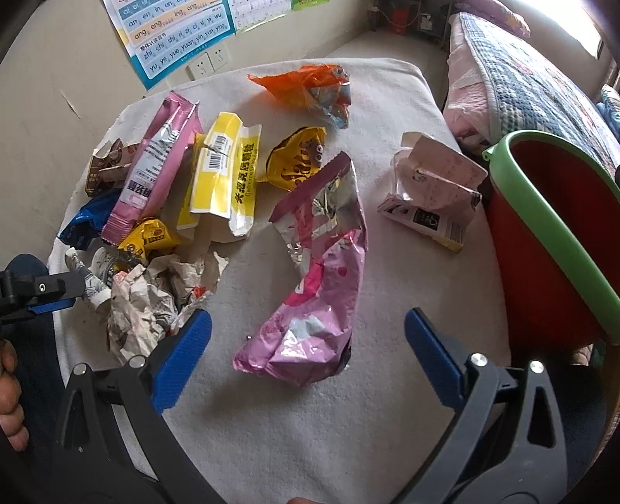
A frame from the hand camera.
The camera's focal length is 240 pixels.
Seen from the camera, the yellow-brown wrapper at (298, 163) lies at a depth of 18 cm.
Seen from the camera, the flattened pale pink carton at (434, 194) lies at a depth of 15 cm.
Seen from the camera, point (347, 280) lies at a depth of 13 cm.
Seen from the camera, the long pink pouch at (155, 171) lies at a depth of 16 cm.
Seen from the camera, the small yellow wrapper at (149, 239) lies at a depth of 15 cm.
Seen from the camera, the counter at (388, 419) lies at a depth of 12 cm.
